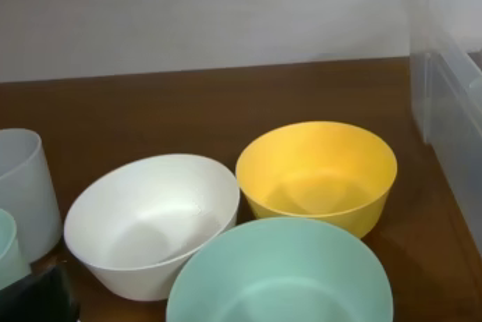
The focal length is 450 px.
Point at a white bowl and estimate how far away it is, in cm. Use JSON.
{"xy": [158, 208], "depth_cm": 36.5}
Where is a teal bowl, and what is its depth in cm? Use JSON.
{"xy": [279, 312], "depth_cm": 28.0}
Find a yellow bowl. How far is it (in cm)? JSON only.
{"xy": [318, 167], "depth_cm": 39.8}
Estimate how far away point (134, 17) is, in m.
0.589
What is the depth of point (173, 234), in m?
0.349
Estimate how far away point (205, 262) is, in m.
0.269
